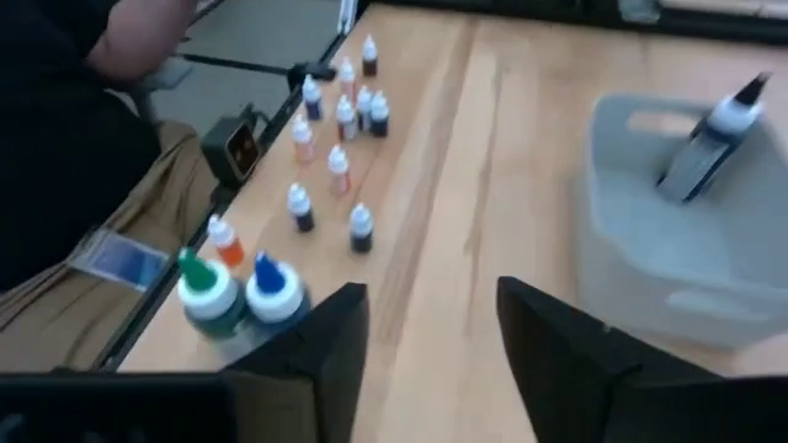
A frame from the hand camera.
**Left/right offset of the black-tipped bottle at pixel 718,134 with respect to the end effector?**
Right by 24.6 centimeters

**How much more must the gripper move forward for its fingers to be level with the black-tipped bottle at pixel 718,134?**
Approx. 22.5 centimeters

